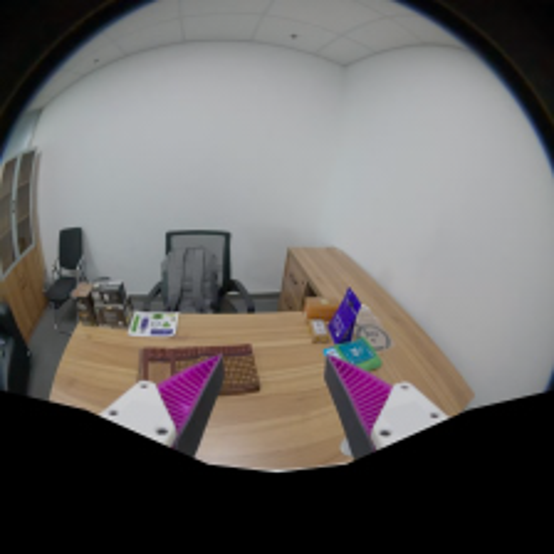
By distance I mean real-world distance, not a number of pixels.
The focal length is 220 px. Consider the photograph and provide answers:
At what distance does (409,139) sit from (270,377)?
144.0cm

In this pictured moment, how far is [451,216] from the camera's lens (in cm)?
77.2

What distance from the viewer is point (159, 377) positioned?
499mm

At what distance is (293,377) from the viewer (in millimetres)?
614

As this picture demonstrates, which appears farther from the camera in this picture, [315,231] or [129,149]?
[315,231]

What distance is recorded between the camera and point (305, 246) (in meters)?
2.09

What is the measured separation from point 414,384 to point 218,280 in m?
1.18

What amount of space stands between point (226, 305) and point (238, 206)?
0.87 metres

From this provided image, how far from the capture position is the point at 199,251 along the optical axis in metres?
1.16

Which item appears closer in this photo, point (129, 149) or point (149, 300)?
point (149, 300)

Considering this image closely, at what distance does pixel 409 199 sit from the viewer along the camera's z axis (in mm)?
1035

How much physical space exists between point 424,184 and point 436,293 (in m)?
0.60

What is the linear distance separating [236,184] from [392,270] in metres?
1.34

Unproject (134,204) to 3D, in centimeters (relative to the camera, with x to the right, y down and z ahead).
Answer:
(-118.6, -60.0, 143.8)

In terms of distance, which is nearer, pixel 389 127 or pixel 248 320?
pixel 248 320

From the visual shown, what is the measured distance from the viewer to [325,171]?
179.2cm

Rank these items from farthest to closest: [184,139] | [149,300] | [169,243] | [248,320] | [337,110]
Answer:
1. [337,110]
2. [184,139]
3. [169,243]
4. [149,300]
5. [248,320]

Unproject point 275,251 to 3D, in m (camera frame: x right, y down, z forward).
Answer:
(-0.015, -0.237, 2.034)

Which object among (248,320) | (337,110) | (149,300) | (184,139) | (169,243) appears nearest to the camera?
(248,320)

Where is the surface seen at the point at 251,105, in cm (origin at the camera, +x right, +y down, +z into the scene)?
(-21.2, -137.8, 132.2)

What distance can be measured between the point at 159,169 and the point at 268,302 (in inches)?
64.93

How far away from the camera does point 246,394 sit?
534mm

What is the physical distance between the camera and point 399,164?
3.467 feet
